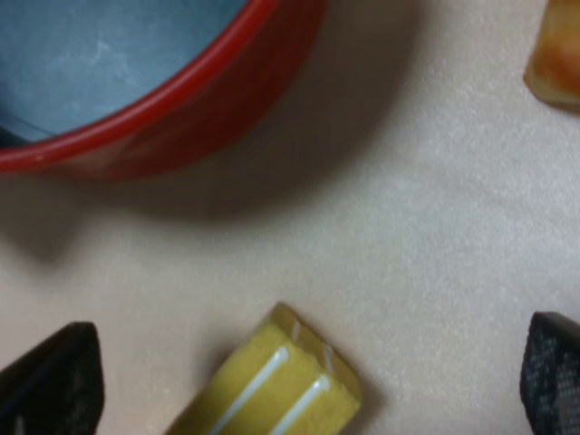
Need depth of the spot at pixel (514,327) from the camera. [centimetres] approximately 15.5 centimetres
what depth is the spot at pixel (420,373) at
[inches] approximately 6.2 inches
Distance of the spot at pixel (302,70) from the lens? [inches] approximately 6.3 inches
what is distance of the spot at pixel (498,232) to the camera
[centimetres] approximately 15.5 centimetres
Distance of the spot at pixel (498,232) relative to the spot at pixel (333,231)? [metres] approximately 0.046 metres
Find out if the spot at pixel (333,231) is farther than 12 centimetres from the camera yes
